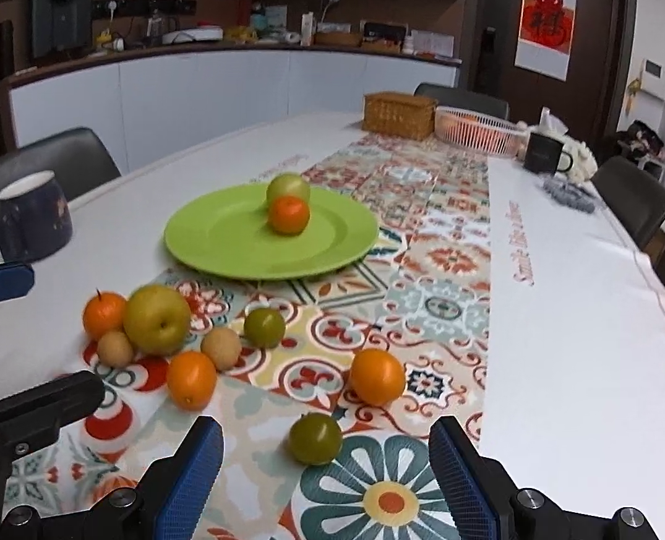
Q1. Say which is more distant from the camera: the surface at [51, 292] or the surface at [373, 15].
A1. surface at [373, 15]

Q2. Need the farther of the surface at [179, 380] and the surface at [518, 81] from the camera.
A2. surface at [518, 81]

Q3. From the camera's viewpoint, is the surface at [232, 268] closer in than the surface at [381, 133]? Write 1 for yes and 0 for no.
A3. 1

